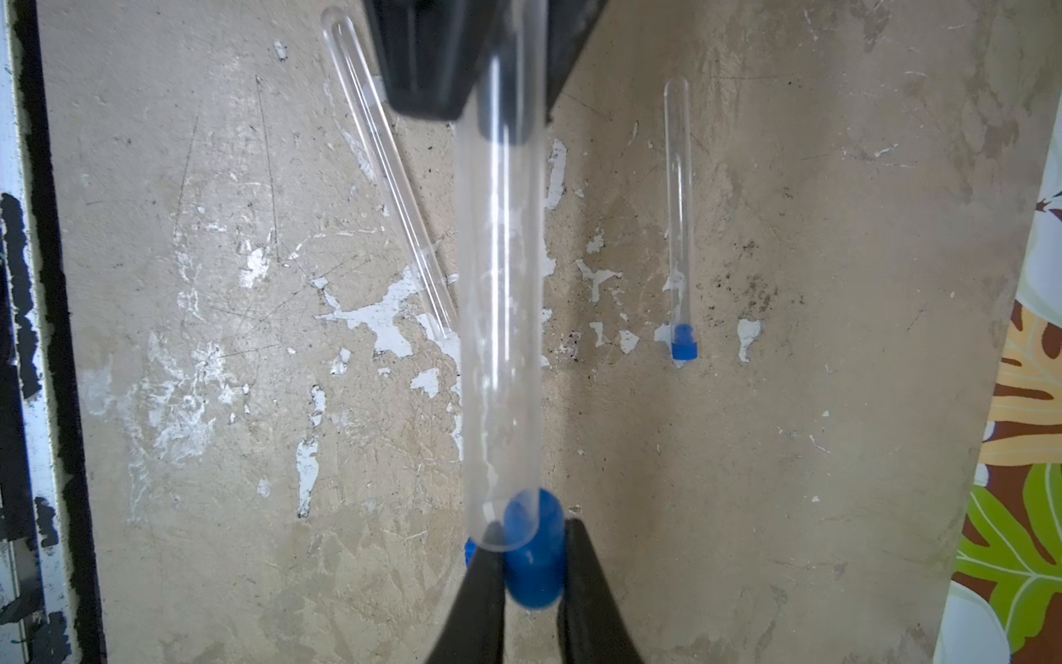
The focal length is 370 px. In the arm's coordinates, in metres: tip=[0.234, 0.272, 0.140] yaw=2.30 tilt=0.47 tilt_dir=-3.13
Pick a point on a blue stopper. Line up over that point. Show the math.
Blue stopper: pixel (534, 569)
Going straight down, the gripper lands at: (531, 543)
Gap right in the image ≈ -0.005 m
Gap up in the image ≈ 0.005 m (measured parallel to the ground, though from here the point appears below the landing spot)
Image right, in the arm's axes = (cos(yaw), sin(yaw)) = (cos(2.30), sin(2.30)) = (-0.666, 0.746)
Image up, in the arm's axes = (-sin(yaw), cos(yaw)) = (-0.746, -0.666)
Move = gap right × image right + gap up × image up = -0.005 × (-0.666, 0.746) + 0.005 × (-0.746, -0.666) = (0.000, -0.007) m
Goal = tip + move = (0.234, 0.272) + (0.000, -0.007) = (0.234, 0.265) m
Length of the move = √(0.000² + (-0.007)²) = 0.007 m
Lined up before the move (within 0.02 m)? 0.007 < 0.02, so yes
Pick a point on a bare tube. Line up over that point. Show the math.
Bare tube: pixel (394, 172)
Going straight down, the gripper lands at: (531, 543)
Gap right in the image ≈ -0.033 m
Gap up in the image ≈ 0.114 m
Image right, in the arm's axes = (cos(yaw), sin(yaw)) = (cos(2.30), sin(2.30)) = (-0.666, 0.746)
Image up, in the arm's axes = (-sin(yaw), cos(yaw)) = (-0.746, -0.666)
Move = gap right × image right + gap up × image up = -0.033 × (-0.666, 0.746) + 0.114 × (-0.746, -0.666) = (-0.063, -0.101) m
Goal = tip + move = (0.234, 0.272) + (-0.063, -0.101) = (0.171, 0.171) m
Length of the move = √((-0.063)² + (-0.101)²) = 0.119 m
Lined up before the move (within 0.02 m)? 0.119 ≥ 0.02, so no
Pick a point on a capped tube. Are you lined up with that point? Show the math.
Capped tube: pixel (678, 202)
Going straight down, the gripper lands at: (531, 543)
Gap right in the image ≈ 0.138 m
Gap up in the image ≈ 0.110 m
Image right, in the arm's axes = (cos(yaw), sin(yaw)) = (cos(2.30), sin(2.30)) = (-0.666, 0.746)
Image up, in the arm's axes = (-sin(yaw), cos(yaw)) = (-0.746, -0.666)
Move = gap right × image right + gap up × image up = 0.138 × (-0.666, 0.746) + 0.110 × (-0.746, -0.666) = (-0.174, 0.030) m
Goal = tip + move = (0.234, 0.272) + (-0.174, 0.030) = (0.060, 0.302) m
Length of the move = √((-0.174)² + 0.030²) = 0.177 m
Lined up (within 0.02 m)? 0.177 ≥ 0.02, so no
